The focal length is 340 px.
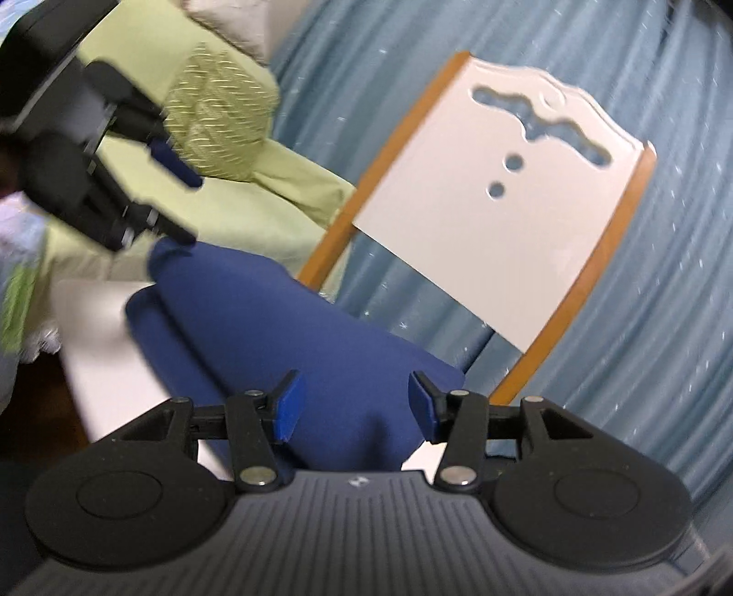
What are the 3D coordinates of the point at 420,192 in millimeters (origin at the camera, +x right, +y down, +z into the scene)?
(72, -172, 474)

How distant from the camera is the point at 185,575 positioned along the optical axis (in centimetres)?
3.3

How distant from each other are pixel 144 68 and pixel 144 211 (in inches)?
26.27

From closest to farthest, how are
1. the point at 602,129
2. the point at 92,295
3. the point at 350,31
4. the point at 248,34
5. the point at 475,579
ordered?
the point at 475,579, the point at 92,295, the point at 602,129, the point at 248,34, the point at 350,31

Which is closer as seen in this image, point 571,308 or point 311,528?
point 311,528

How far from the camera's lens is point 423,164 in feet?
1.532

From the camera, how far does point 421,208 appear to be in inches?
18.74

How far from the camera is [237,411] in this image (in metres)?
0.085

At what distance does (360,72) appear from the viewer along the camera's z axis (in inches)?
39.14

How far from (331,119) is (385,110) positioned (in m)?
0.194

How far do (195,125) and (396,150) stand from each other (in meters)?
0.493

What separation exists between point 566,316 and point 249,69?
0.825 metres

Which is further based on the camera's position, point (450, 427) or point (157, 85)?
point (157, 85)

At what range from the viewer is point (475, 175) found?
0.446 meters

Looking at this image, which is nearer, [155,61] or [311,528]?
[311,528]

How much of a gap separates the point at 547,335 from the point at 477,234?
0.175 meters

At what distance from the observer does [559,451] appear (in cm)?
6.2

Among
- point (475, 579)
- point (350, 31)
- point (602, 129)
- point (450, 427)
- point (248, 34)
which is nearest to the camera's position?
point (475, 579)

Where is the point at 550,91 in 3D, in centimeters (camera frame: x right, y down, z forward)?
(28.4, -34.8, 40.4)

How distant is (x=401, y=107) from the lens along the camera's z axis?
974mm

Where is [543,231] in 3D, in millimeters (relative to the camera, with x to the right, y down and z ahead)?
(242, -112, 428)

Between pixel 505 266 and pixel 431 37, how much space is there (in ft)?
3.248

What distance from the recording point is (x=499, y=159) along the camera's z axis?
1.418 ft
